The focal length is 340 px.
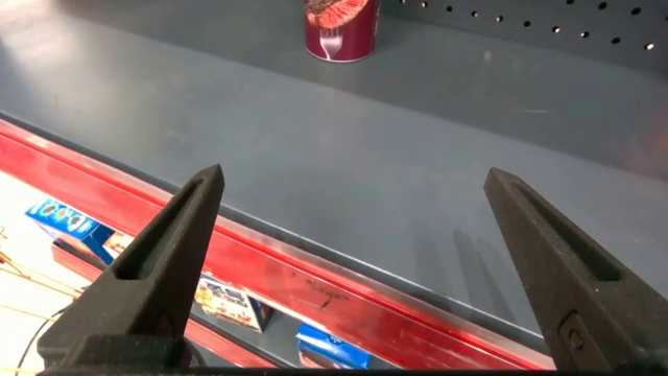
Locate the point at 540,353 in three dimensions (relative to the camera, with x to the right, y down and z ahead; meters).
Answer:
(0.087, 0.070, 0.143)

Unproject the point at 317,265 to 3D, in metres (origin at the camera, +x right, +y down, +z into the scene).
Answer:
(-0.007, 0.039, 0.169)

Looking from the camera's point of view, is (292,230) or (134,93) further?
(134,93)

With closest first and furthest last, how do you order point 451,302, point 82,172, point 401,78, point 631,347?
point 631,347
point 451,302
point 82,172
point 401,78

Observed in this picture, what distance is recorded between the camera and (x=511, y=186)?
10.9cm

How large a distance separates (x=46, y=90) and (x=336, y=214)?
246 millimetres

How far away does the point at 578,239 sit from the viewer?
87 millimetres

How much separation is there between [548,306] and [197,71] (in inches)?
10.88

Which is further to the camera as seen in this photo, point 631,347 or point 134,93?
point 134,93

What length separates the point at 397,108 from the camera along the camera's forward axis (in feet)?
0.80

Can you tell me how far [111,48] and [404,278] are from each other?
1.014 ft

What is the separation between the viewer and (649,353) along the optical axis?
0.06 m

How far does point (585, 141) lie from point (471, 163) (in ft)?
0.28

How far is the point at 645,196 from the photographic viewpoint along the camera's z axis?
0.20 meters

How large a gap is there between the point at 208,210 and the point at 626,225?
214 millimetres

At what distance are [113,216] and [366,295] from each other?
17.0 cm

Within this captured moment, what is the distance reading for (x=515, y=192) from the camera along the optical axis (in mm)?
106

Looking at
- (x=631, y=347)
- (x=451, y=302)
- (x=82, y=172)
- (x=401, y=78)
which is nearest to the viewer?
(x=631, y=347)

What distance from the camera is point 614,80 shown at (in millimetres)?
266

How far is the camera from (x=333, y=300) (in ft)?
0.57

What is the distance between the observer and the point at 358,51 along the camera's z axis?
283mm

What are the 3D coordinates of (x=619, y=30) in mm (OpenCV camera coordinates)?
(248, -135, 293)
